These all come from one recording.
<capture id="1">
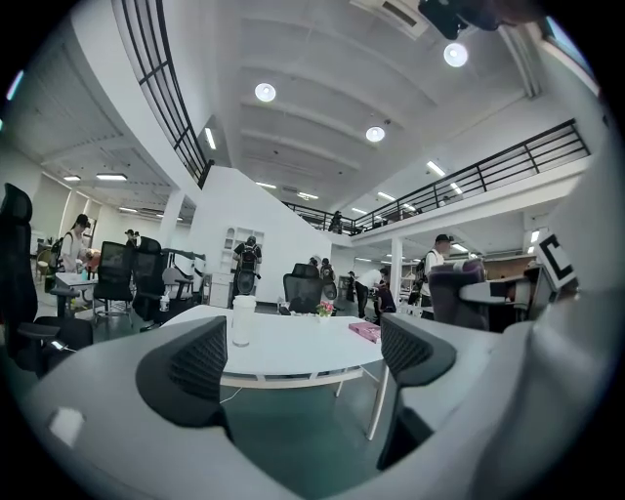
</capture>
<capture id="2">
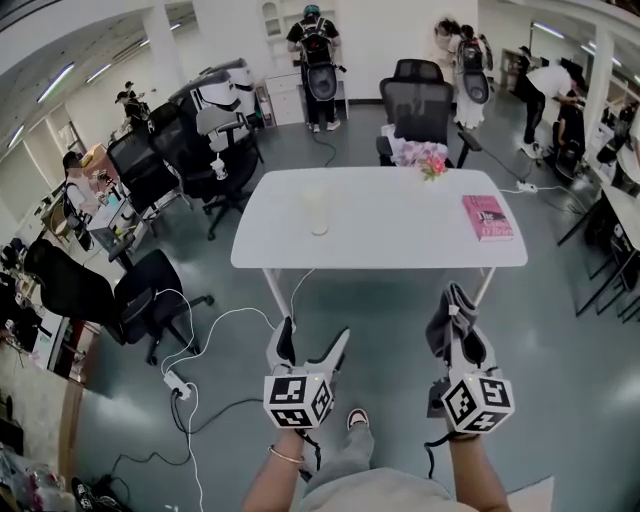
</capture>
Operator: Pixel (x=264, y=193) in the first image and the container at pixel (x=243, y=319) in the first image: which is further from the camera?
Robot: pixel (x=264, y=193) in the first image
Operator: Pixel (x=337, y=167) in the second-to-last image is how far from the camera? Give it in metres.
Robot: ~6.74 meters
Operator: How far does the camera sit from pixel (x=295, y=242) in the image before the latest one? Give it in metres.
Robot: ~4.08 meters
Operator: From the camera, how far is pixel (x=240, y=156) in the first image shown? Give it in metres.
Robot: ~5.97 meters
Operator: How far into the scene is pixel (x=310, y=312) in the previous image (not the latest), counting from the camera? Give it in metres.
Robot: ~1.61 meters
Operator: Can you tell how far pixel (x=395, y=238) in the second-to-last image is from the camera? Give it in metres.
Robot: ~4.22 meters
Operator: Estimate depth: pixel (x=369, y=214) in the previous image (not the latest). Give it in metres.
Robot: ~6.01 meters
